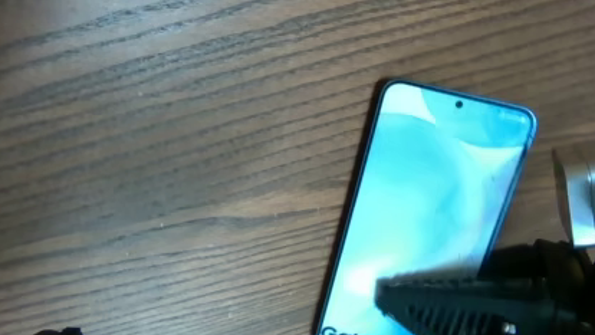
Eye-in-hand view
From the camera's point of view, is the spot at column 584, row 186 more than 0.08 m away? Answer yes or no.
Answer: yes
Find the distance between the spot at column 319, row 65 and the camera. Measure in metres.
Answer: 0.216 m
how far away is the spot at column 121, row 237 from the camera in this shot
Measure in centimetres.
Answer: 20.1 cm
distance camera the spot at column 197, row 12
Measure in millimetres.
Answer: 186 mm
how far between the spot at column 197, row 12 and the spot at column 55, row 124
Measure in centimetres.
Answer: 6.9 cm
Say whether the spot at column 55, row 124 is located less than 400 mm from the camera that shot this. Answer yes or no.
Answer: yes
